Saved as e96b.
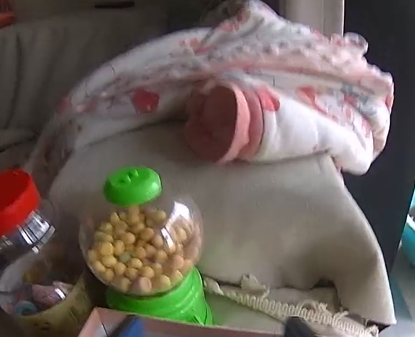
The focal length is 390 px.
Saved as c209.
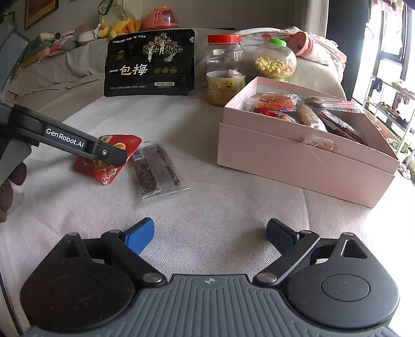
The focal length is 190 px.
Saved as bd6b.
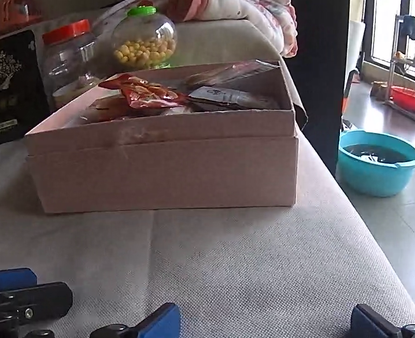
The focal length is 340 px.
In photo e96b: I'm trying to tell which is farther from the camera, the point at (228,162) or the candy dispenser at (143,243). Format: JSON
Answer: {"result": "point at (228,162)"}
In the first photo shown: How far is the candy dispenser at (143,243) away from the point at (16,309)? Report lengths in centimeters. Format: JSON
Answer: {"result_cm": 12.4}
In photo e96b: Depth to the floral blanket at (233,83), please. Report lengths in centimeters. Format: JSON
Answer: {"result_cm": 29.4}
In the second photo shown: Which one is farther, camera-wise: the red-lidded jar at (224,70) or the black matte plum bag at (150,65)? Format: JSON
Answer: {"result": "black matte plum bag"}
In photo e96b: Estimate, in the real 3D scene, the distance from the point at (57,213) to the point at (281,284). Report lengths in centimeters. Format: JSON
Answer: {"result_cm": 20.0}
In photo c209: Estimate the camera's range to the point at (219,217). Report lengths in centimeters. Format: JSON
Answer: {"result_cm": 16.4}
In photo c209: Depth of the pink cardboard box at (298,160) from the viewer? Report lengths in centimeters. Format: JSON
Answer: {"result_cm": 17.3}
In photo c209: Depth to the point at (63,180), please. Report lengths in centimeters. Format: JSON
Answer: {"result_cm": 18.8}
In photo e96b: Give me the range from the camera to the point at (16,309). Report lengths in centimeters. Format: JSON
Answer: {"result_cm": 27.3}
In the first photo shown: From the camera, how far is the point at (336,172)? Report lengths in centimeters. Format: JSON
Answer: {"result_cm": 32.0}
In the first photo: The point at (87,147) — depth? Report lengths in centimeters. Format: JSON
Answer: {"result_cm": 36.3}
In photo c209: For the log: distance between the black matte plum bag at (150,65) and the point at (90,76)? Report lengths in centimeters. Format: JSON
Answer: {"result_cm": 94.2}
